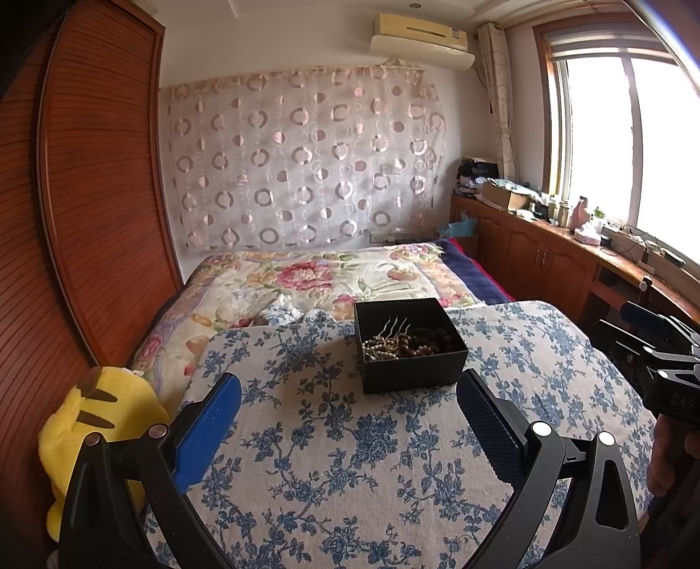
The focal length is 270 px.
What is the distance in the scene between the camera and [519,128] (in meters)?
1.544

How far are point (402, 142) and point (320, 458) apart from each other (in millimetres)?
2211

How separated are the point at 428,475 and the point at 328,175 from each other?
6.837ft

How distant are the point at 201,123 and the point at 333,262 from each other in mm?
1585

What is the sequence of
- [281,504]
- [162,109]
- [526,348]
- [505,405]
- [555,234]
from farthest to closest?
1. [162,109]
2. [555,234]
3. [526,348]
4. [281,504]
5. [505,405]

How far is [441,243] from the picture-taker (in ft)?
5.077

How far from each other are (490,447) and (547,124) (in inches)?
89.44

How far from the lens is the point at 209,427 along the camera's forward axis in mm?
78

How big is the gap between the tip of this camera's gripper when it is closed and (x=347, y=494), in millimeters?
166

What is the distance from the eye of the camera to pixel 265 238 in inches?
82.57

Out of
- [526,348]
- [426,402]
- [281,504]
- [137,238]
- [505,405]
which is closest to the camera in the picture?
[505,405]

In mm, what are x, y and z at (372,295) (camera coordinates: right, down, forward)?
(91, -9, 1070)

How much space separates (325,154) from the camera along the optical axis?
1.863 meters

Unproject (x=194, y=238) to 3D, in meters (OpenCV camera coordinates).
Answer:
(-1.304, -0.498, 1.966)

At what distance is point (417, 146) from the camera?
1901 millimetres

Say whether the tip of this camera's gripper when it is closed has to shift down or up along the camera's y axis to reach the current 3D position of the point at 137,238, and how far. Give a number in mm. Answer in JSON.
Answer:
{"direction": "up", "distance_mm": 276}

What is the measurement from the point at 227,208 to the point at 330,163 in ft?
2.926

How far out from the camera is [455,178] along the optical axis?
2.102m

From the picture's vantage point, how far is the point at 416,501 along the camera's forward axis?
0.629ft

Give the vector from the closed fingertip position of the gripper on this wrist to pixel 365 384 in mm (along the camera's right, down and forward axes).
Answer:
(19, 67, 173)

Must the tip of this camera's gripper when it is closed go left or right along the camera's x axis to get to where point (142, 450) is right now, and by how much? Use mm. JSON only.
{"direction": "left", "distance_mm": 59}

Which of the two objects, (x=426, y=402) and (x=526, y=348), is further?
(x=526, y=348)

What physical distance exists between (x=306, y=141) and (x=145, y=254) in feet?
4.765

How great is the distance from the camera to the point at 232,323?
0.908 meters

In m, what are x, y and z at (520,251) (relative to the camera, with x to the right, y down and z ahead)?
(1.102, -0.299, 1.468)

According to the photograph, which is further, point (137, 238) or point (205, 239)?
point (205, 239)

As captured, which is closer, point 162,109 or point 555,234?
point 555,234
